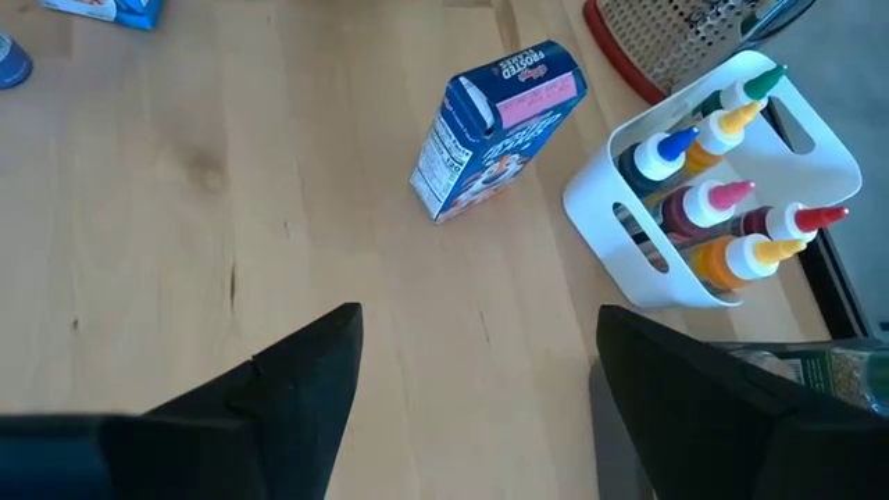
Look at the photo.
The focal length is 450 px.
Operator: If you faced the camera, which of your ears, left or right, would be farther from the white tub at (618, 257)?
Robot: Right.
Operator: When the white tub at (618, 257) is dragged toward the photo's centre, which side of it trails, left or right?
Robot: Right.
